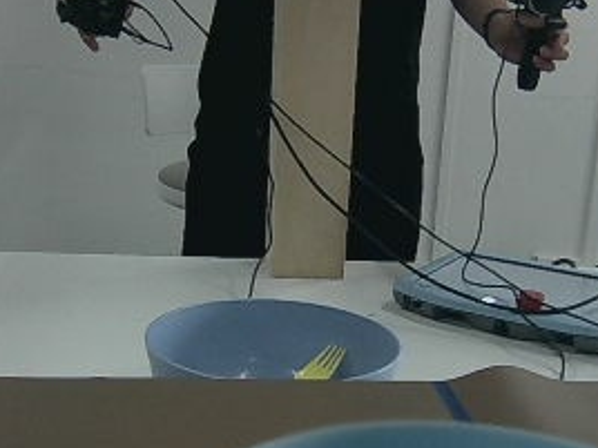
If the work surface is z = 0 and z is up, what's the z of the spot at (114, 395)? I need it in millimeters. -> It's 0 millimetres up.
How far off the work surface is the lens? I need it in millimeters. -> It's 269 millimetres up.
